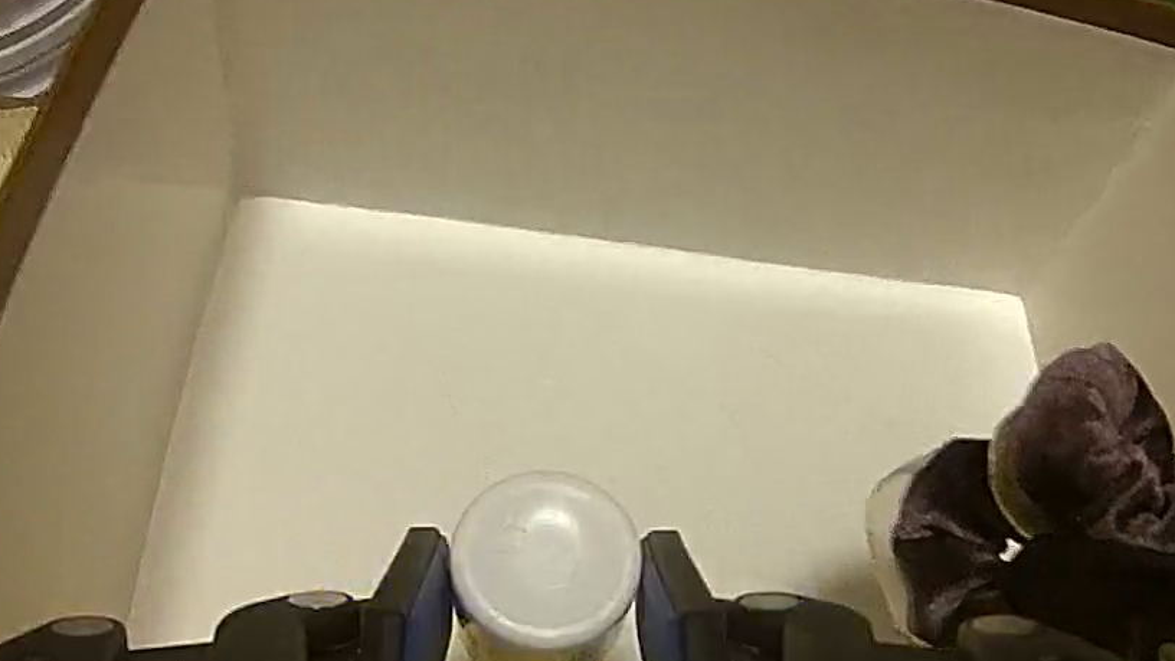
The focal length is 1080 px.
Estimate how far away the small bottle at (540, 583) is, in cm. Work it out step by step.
Actual size ≈ 2.5 cm
Opposite edges: (456, 597), (639, 568)
Apparent size = √((639 - 456)² + (597 - 568)²) = 185 px
Depth = focal length · actual size / apparent size = 1080 · 2.5 / 185 = 14.6 cm
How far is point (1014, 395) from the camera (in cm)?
29.3
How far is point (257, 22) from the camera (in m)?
0.240
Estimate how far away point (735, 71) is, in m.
0.248
